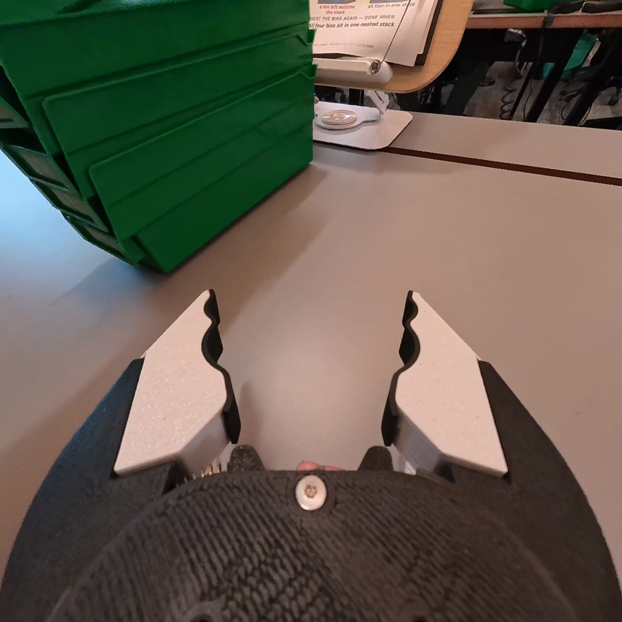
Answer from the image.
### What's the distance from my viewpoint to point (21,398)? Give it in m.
0.190 m.

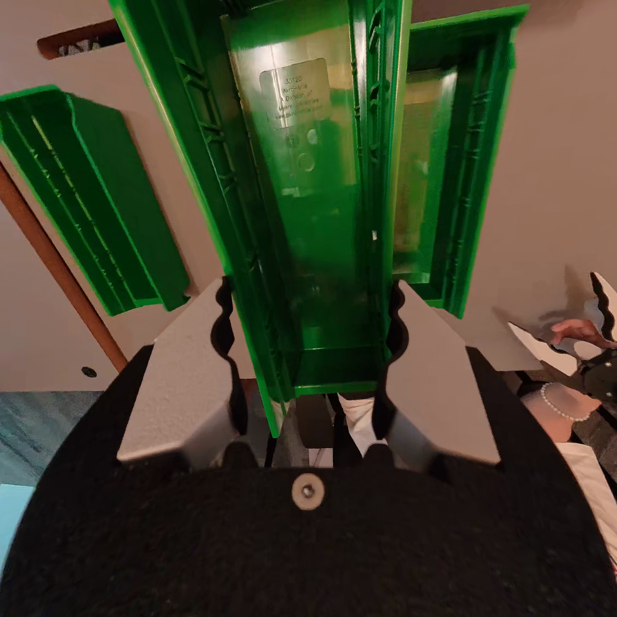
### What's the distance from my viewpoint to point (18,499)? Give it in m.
2.851 m.

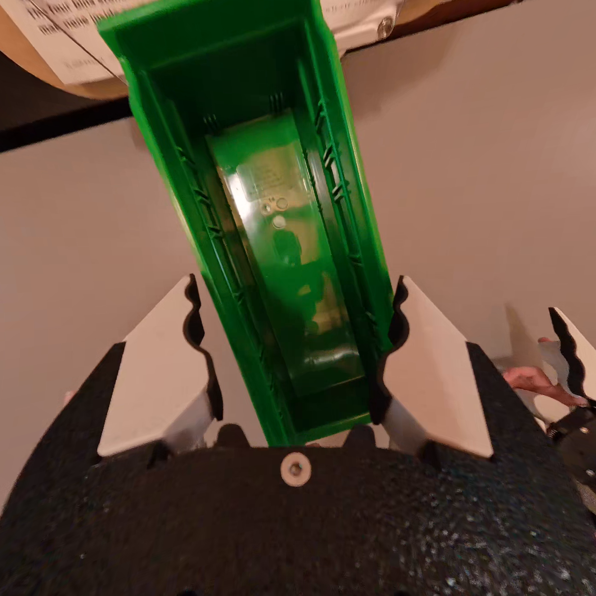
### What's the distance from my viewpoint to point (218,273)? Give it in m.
0.151 m.

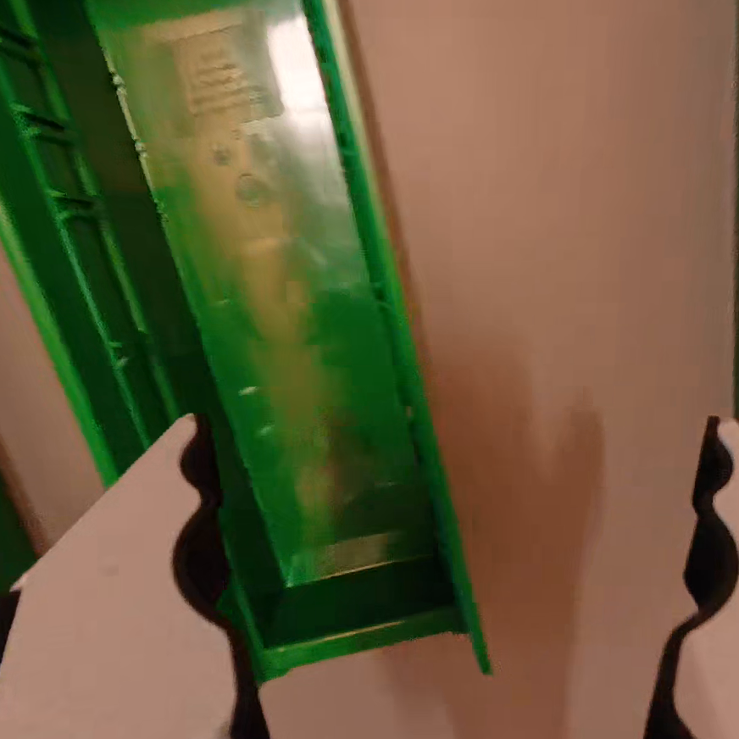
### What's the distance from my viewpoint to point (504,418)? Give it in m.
0.315 m.

